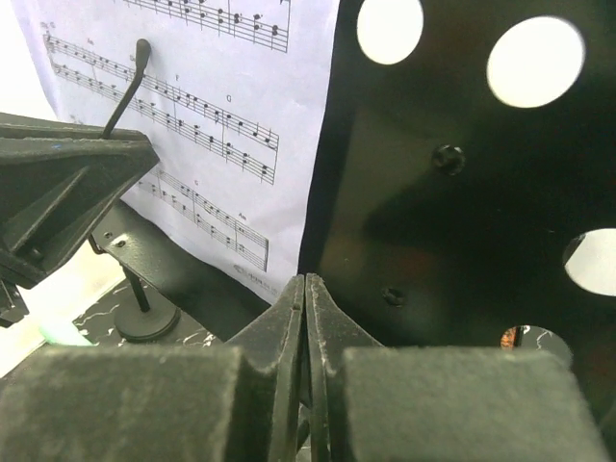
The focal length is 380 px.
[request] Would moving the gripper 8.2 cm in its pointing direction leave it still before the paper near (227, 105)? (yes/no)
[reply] No
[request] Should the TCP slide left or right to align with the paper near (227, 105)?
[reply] left
